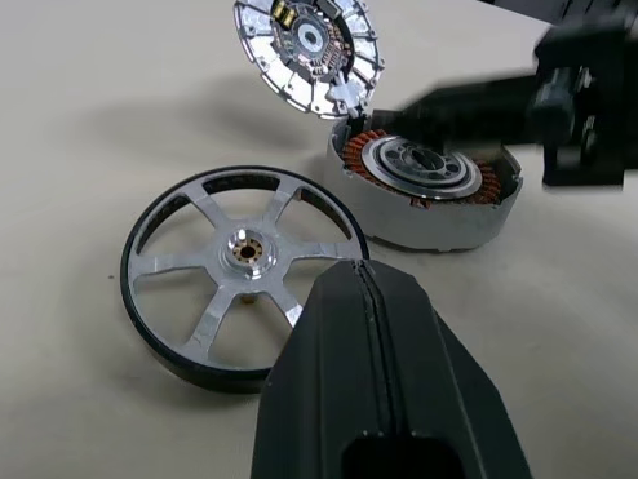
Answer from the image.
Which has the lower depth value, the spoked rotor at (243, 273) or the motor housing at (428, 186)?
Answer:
the spoked rotor
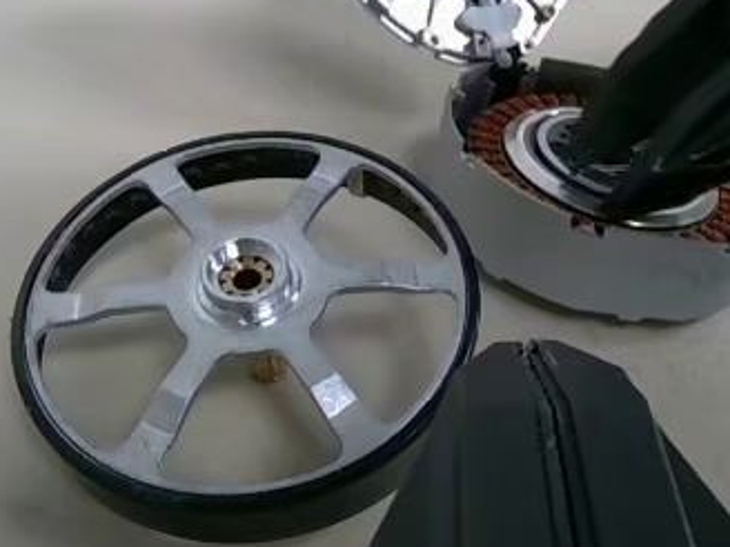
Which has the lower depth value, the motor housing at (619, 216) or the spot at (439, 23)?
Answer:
the motor housing at (619, 216)
